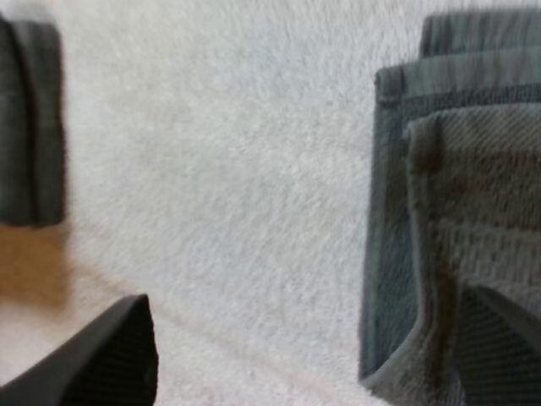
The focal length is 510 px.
Operator: Range to point (372, 145)? Round it.
Robot: 24 cm
Operator: Please report the distance between the lens and point (199, 375). Round it.
Robot: 32 cm
Operator: Does the camera see point (140, 351) from a shorter distance than point (138, 200)?
Robot: yes
Operator: Report the depth value at point (226, 146). Round it.
Robot: 29 cm
Operator: Depth reading at point (250, 227)? Round it.
Robot: 29 cm
Operator: What's the range from the camera to point (321, 113)? Round it.
Robot: 25 cm
Operator: Between point (372, 145) and point (138, 200), how far is it? Round it.
Robot: 17 cm
